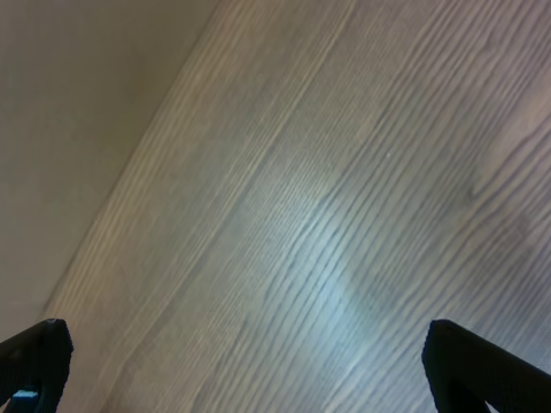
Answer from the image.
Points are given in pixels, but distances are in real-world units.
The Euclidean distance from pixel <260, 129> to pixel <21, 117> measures 0.251 meters.
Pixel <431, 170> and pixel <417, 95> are 0.081 meters apart.
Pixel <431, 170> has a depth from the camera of 0.393 meters.
